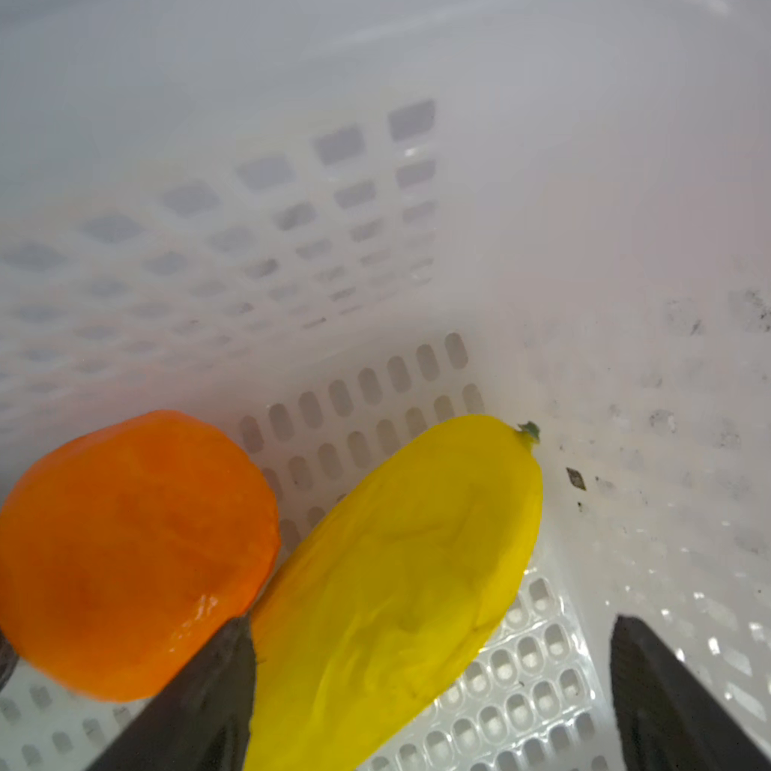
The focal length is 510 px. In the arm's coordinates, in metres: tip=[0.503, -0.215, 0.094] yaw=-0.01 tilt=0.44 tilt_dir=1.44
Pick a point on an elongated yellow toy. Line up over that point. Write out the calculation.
Elongated yellow toy: at (389, 597)
Spot straight below the gripper: (430, 614)
Offset right in the picture ≈ -0.009 m
Offset up in the picture ≈ 0.004 m
Picture right, in the arm's axes = (cos(yaw), sin(yaw)) = (cos(-0.01), sin(-0.01)) = (1.000, -0.010)
Picture up, in the arm's axes = (-sin(yaw), cos(yaw)) = (0.010, 1.000)
Move = offset right · picture right + offset up · picture up = -0.009 · (1.000, -0.010) + 0.004 · (0.010, 1.000) = (-0.009, 0.004) m
Target = tip + move = (0.503, -0.215) + (-0.009, 0.004) = (0.494, -0.211) m
Distance to move = √((-0.009)² + 0.004²) = 0.010 m
Lined up already (within 0.02 m)? 0.010 < 0.02, so yes
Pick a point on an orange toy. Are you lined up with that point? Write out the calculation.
Orange toy: at (134, 544)
Spot straight below the gripper: (430, 614)
Offset right in the picture ≈ -0.064 m
Offset up in the picture ≈ 0.014 m
Picture right, in the arm's axes = (cos(yaw), sin(yaw)) = (cos(-0.01), sin(-0.01)) = (1.000, -0.010)
Picture up, in the arm's axes = (-sin(yaw), cos(yaw)) = (0.010, 1.000)
Move = offset right · picture right + offset up · picture up = -0.064 · (1.000, -0.010) + 0.014 · (0.010, 1.000) = (-0.064, 0.015) m
Target = tip + move = (0.503, -0.215) + (-0.064, 0.015) = (0.439, -0.200) m
Distance to move = √((-0.064)² + 0.015²) = 0.066 m
Lined up (within 0.02 m)? 0.066 ≥ 0.02, so no
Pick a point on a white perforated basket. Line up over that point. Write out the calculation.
White perforated basket: at (364, 182)
Spot straight below the gripper: (430, 614)
Offset right in the picture ≈ -0.012 m
Offset up in the picture ≈ 0.078 m
Picture right, in the arm's axes = (cos(yaw), sin(yaw)) = (cos(-0.01), sin(-0.01)) = (1.000, -0.010)
Picture up, in the arm's axes = (-sin(yaw), cos(yaw)) = (0.010, 1.000)
Move = offset right · picture right + offset up · picture up = -0.012 · (1.000, -0.010) + 0.078 · (0.010, 1.000) = (-0.011, 0.078) m
Target = tip + move = (0.503, -0.215) + (-0.011, 0.078) = (0.492, -0.137) m
Distance to move = √((-0.011)² + 0.078²) = 0.079 m
Lined up already (within 0.02 m)? 0.079 ≥ 0.02, so no
